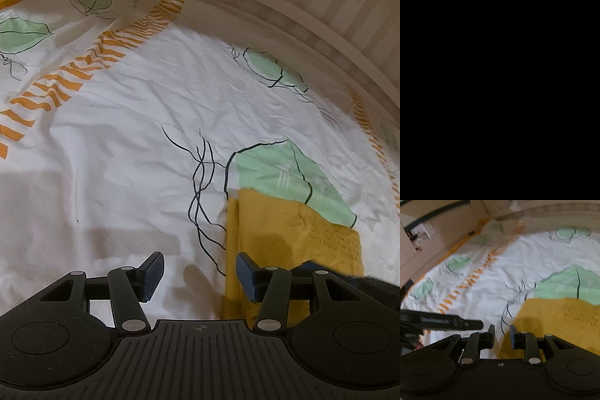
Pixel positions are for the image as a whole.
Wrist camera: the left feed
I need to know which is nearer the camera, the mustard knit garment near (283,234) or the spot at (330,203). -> The mustard knit garment near (283,234)
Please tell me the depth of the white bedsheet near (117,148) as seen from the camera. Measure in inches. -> 9.8 in
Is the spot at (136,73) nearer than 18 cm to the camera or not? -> No
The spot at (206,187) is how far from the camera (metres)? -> 0.269 m
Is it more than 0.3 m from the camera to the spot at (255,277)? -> No
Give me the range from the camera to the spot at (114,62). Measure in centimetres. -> 34.5 cm
